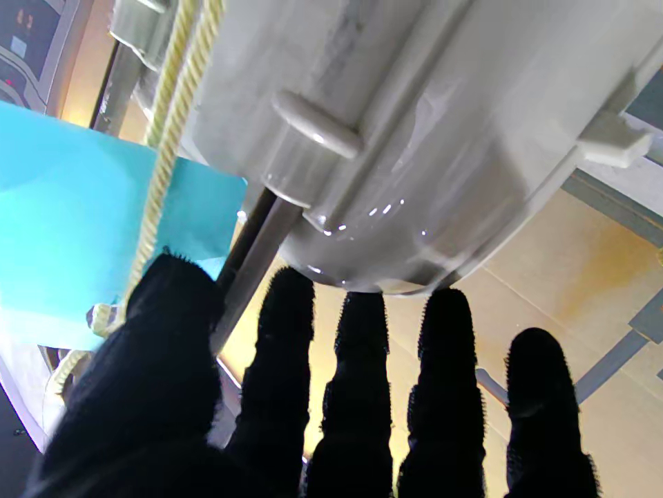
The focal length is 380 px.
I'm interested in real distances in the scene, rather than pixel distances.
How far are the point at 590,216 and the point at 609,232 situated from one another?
16 mm

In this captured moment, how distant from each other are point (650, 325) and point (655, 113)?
0.134m

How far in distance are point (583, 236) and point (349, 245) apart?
0.228m

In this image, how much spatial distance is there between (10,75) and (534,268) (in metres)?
0.953

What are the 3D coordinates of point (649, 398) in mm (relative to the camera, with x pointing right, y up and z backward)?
(208, -97, -227)

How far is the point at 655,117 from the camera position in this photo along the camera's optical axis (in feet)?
0.739

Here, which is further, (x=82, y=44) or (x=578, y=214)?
(x=82, y=44)

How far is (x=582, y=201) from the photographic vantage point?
0.246m

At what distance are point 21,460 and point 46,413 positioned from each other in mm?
1617

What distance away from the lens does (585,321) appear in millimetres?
247

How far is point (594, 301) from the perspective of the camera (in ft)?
0.799

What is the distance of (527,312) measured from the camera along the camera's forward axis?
0.877 feet

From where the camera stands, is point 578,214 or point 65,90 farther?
point 65,90

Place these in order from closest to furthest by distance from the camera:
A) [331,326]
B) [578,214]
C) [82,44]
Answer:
[578,214] < [331,326] < [82,44]

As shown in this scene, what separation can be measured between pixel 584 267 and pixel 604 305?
28 mm

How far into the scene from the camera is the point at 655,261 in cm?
22.6

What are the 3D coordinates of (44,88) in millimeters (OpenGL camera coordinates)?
(-488, 272, -683)

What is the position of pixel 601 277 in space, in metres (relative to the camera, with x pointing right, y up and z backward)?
(0.182, -0.019, -0.241)

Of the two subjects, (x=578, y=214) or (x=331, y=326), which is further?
(x=331, y=326)

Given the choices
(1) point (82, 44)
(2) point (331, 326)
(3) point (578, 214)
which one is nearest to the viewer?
(3) point (578, 214)

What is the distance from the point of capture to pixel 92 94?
588mm

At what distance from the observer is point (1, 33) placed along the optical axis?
2.492ft

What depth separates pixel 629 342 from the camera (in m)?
0.233
